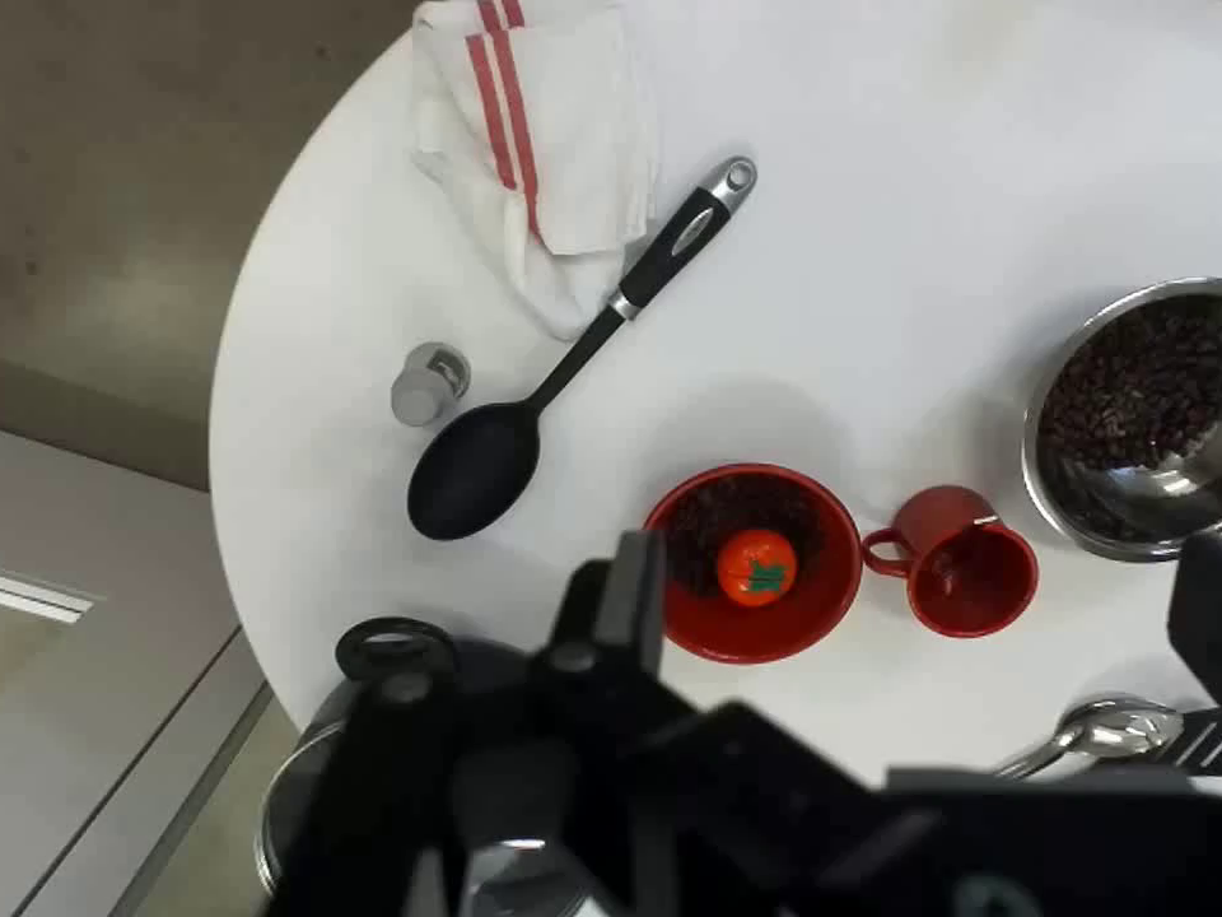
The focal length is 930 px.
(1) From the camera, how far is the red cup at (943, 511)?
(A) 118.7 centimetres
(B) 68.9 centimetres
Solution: B
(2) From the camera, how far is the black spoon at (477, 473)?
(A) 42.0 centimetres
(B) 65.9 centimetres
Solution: B
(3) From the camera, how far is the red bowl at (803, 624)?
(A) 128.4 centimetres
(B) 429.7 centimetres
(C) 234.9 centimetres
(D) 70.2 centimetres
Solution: D
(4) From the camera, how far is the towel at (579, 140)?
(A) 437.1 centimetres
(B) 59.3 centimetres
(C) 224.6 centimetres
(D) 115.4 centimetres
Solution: B
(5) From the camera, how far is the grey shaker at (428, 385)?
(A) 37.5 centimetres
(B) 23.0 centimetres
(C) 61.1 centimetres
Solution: C
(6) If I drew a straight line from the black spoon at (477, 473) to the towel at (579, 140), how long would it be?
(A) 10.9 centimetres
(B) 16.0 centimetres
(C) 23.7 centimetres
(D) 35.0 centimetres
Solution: C
